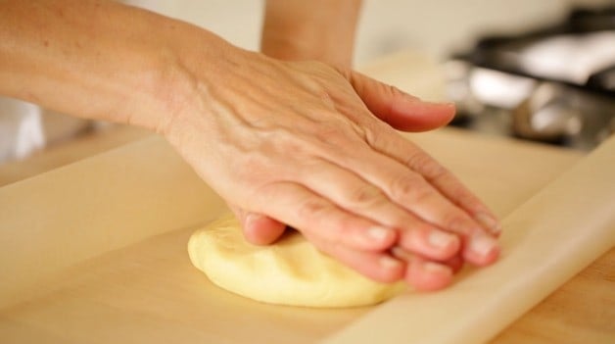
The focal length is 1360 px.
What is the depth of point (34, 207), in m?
0.72
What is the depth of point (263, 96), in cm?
69.2
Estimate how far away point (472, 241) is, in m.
0.64
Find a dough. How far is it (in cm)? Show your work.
Position in the image: (280, 270)
Edge pixels: (188, 246), (390, 297)
Apparent size = √((390 - 188)² + (297 - 246)²) = 208 px
True size ≈ 10.5 cm
Distance = focal length × true size / apparent size = 1360 × 10.5 / 208 = 68.7 cm
